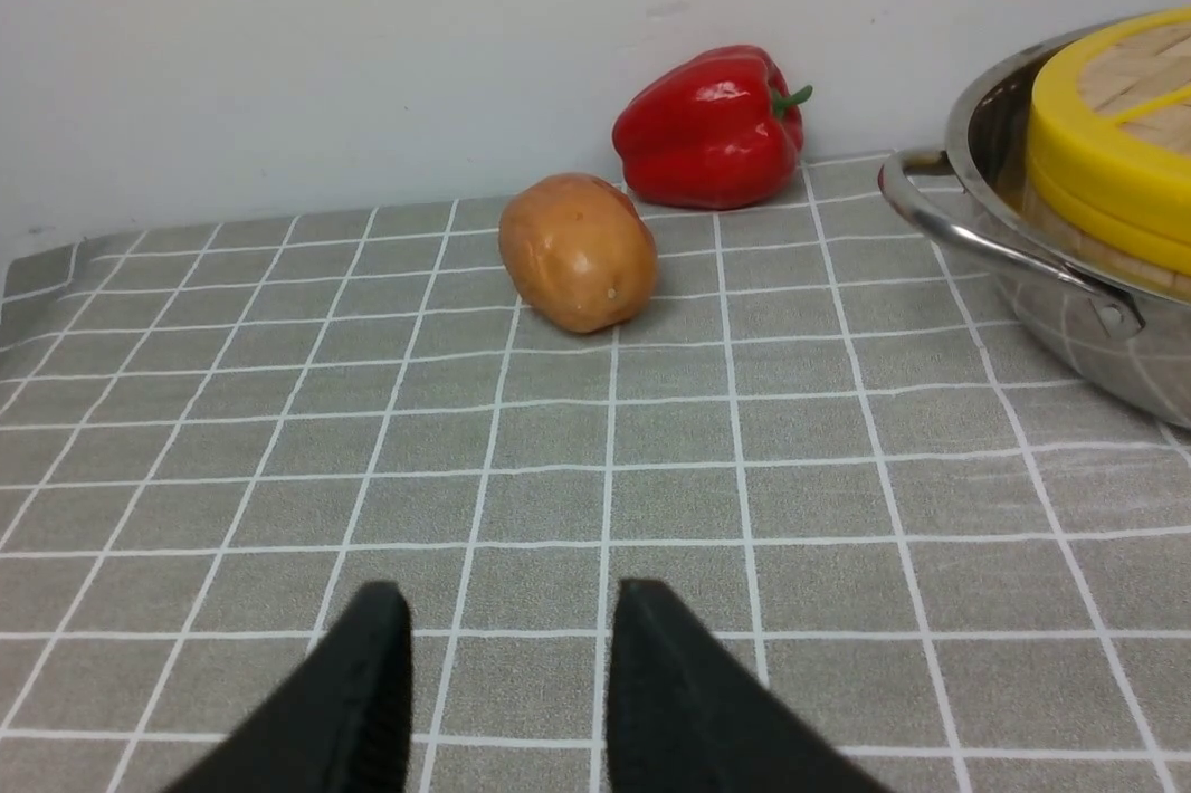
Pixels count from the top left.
**Could you tell me the width of the potato seen at [579, 251] (centimetres)? Digits only.**
6.0

**Which of the pot seen at [1055, 290] and the potato seen at [579, 251] is at the greater distance from the camera?**
potato

